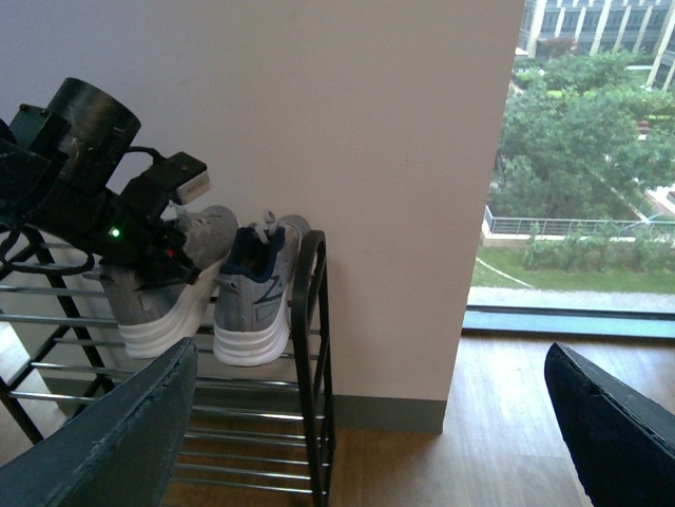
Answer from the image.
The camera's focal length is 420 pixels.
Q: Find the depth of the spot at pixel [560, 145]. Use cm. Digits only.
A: 94
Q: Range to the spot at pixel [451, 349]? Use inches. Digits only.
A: 31
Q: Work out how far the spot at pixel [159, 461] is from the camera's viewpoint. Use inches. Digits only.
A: 3
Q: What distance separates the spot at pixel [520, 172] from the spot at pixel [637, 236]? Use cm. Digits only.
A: 37
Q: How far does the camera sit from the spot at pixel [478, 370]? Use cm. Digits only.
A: 109
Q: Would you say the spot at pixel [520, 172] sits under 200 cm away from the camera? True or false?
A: True
